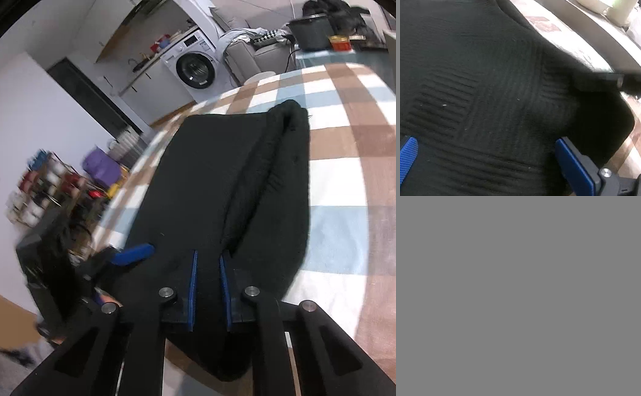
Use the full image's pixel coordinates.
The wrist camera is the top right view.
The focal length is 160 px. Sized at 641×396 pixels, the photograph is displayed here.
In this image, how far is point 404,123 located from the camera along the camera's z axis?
113 mm

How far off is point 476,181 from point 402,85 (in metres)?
0.112

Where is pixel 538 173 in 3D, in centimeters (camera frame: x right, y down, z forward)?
(1.7, 5.9, 12.4)

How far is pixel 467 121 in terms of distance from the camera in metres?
0.133

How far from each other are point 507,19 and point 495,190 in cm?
24.7

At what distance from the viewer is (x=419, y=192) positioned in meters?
0.084

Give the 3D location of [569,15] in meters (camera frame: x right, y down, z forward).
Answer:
(0.157, -0.242, 0.450)

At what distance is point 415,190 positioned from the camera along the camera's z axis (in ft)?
0.276

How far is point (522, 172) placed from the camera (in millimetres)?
121

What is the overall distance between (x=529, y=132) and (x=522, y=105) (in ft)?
0.090

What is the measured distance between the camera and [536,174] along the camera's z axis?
123mm

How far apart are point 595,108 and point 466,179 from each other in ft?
0.503

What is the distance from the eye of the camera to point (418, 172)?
93mm

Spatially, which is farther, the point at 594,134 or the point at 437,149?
the point at 594,134

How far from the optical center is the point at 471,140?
124 mm

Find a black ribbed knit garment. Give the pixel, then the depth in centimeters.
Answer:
(448, 71), 15.8 centimeters

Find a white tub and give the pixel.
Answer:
[596, 0]

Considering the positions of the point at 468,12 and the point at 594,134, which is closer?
the point at 594,134

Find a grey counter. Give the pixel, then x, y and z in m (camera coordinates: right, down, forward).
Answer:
(592, 17), at (0.212, -0.216, 0.401)

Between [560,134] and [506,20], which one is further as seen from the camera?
[506,20]
